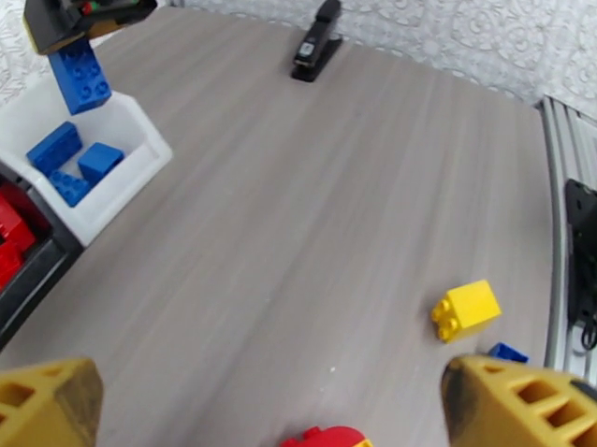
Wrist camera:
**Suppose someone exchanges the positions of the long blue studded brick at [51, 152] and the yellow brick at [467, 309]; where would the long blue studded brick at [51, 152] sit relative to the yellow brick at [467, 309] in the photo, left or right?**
right

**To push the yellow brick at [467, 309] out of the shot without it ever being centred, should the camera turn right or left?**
left

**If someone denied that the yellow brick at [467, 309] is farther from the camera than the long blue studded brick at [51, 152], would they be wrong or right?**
right

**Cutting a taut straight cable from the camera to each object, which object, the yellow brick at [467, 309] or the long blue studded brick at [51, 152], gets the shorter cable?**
the yellow brick

